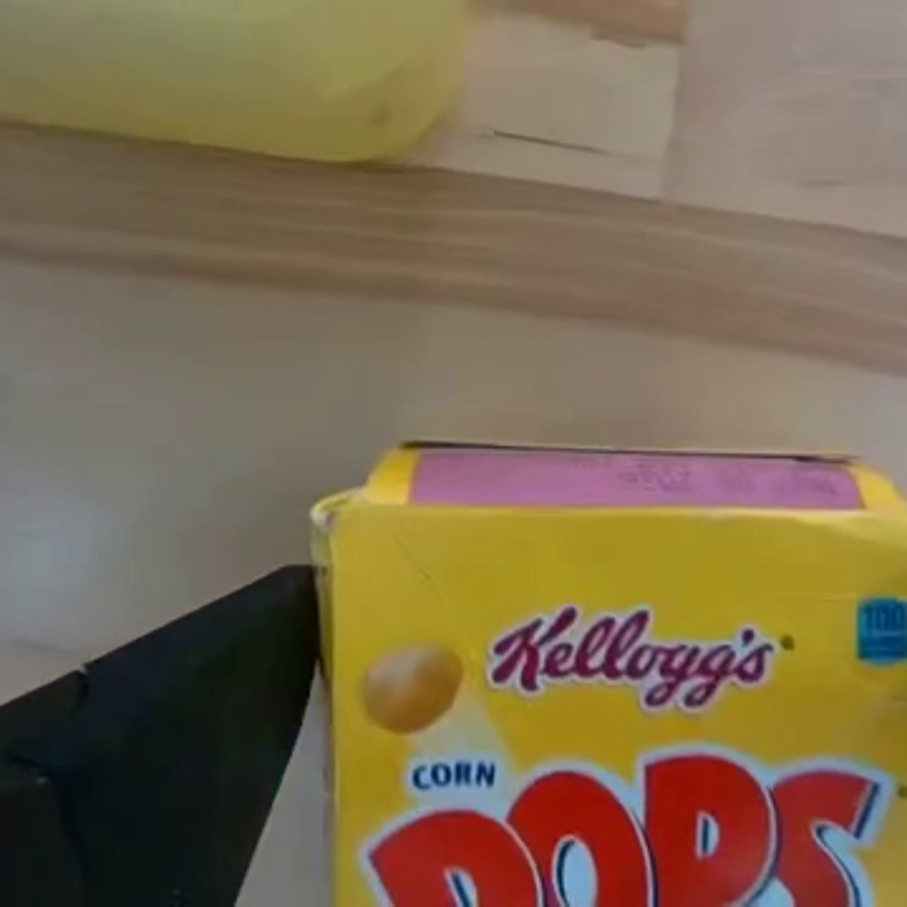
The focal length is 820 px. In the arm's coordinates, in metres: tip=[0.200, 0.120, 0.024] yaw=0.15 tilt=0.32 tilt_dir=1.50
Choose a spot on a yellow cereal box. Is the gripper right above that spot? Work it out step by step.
Yellow cereal box: at (626, 628)
Where the gripper would land: (616, 603)
Error right in the picture ≈ -0.001 m
Error up in the picture ≈ 0.000 m
Picture right, in the arm's axes = (cos(yaw), sin(yaw)) = (cos(0.15), sin(0.15)) = (0.989, 0.149)
Picture up, in the arm's axes = (-sin(yaw), cos(yaw)) = (-0.149, 0.989)
Move = error right * picture right + error up * picture up = -0.001 * (0.989, 0.149) + 0.000 * (-0.149, 0.989) = (-0.001, 0.000) m
Goal = tip + move = (0.200, 0.120) + (-0.001, 0.000) = (0.199, 0.120) m
Length of the move = sqrt((-0.001)^2 + 0.000^2) = 0.001 m
Lined up (within 0.02 m)? 0.001 < 0.02, so yes
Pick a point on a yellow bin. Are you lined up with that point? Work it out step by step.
Yellow bin: at (313, 79)
Where the gripper would land: (616, 603)
Error right in the picture ≈ -0.045 m
Error up in the picture ≈ 0.080 m
Picture right, in the arm's axes = (cos(yaw), sin(yaw)) = (cos(0.15), sin(0.15)) = (0.989, 0.149)
Picture up, in the arm's axes = (-sin(yaw), cos(yaw)) = (-0.149, 0.989)
Move = error right * picture right + error up * picture up = -0.045 * (0.989, 0.149) + 0.080 * (-0.149, 0.989) = (-0.056, 0.072) m
Goal = tip + move = (0.200, 0.120) + (-0.056, 0.072) = (0.144, 0.192) m
Length of the move = sqrt((-0.056)^2 + 0.072^2) = 0.091 m
Lined up (within 0.02 m)? 0.091 >= 0.02, so no
